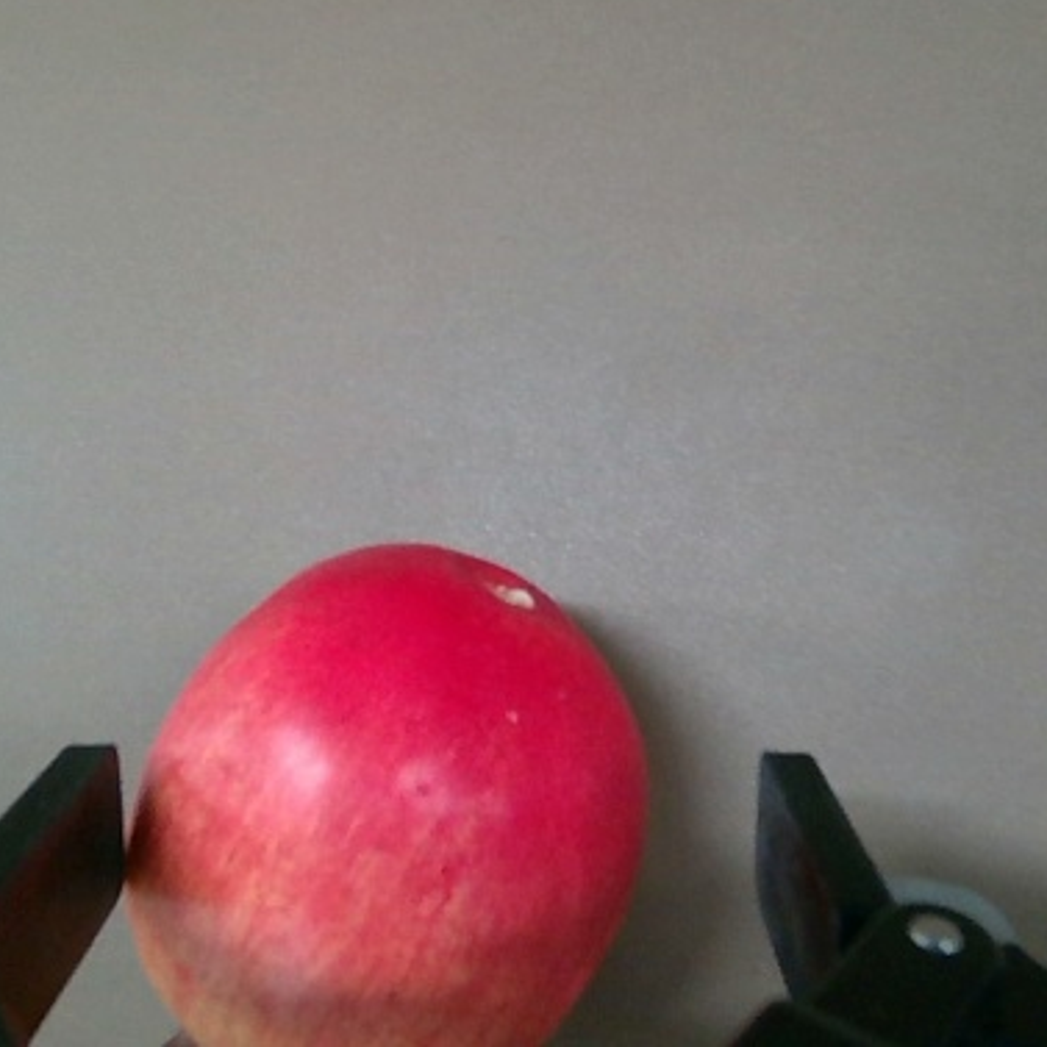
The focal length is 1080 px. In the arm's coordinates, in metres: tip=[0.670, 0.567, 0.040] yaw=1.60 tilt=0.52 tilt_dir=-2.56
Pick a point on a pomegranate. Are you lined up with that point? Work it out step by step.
Pomegranate: pixel (392, 801)
Going straight down, the gripper lands at: (452, 775)
Error right in the picture ≈ 0.002 m
Error up in the picture ≈ -0.002 m
Picture right, in the arm's axes = (cos(yaw), sin(yaw)) = (cos(1.60), sin(1.60)) = (-0.029, 1.000)
Picture up, in the arm's axes = (-sin(yaw), cos(yaw)) = (-1.000, -0.029)
Move = error right × picture right + error up × picture up = 0.002 × (-0.029, 1.000) + (-0.002) × (-1.000, -0.029) = (0.002, 0.002) m
Goal = tip + move = (0.670, 0.567) + (0.002, 0.002) = (0.672, 0.569) m
Length of the move = √(0.002² + 0.002²) = 0.003 m
Lined up (within 0.02 m)? 0.003 < 0.02, so yes
